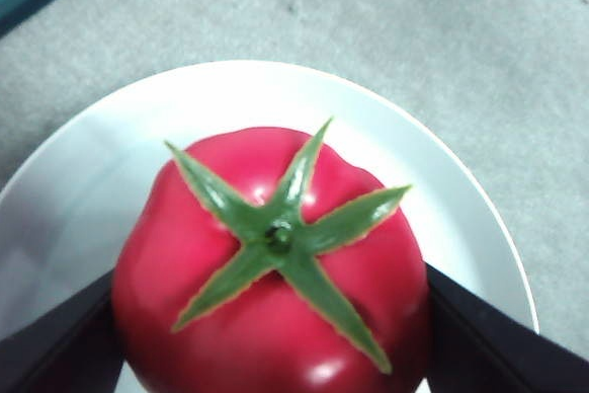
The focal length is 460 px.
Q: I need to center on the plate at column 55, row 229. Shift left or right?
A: I'm going with left.
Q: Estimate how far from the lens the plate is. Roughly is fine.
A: Depth: 15 cm.
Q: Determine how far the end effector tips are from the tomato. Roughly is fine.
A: About 3 cm.
